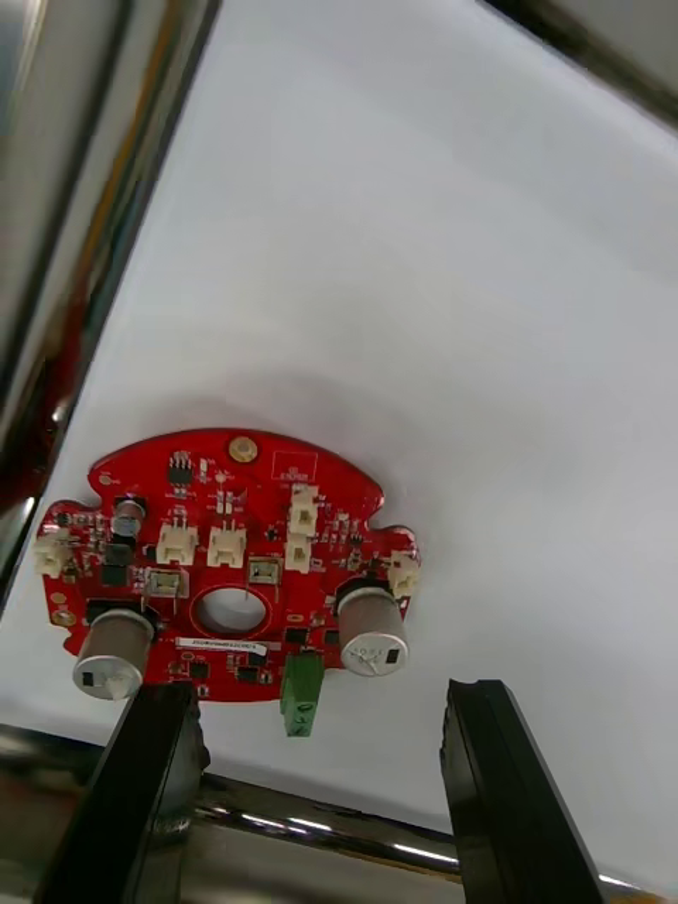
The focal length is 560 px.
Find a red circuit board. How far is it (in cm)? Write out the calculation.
Position in the image: (254, 485)
Edge pixels: (52, 504), (335, 598)
Size in pixels = sqrt((335 - 52)^2 + (598 - 504)^2) = 298 px
Actual size ≈ 7.2 cm
Depth = focal length * actual size / size in pixels = 560 * 7.2 / 298 = 13.5 cm
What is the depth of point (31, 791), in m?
0.15
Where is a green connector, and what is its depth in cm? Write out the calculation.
Position in the image: (302, 682)
Edge pixels: (295, 737), (305, 654)
Size in pixels = sqrt((305 - 295)^2 + (737 - 654)^2) = 84 px
Actual size ≈ 2.3 cm
Depth = focal length * actual size / size in pixels = 560 * 2.3 / 84 = 15.3 cm
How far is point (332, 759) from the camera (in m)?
0.18
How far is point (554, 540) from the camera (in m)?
0.15
